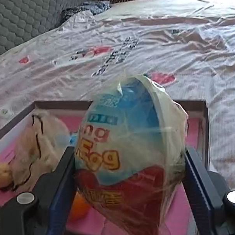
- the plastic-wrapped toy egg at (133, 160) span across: 1.9 inches
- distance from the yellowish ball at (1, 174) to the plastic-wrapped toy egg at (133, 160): 9.4 inches
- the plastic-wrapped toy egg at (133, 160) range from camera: 3.4 inches
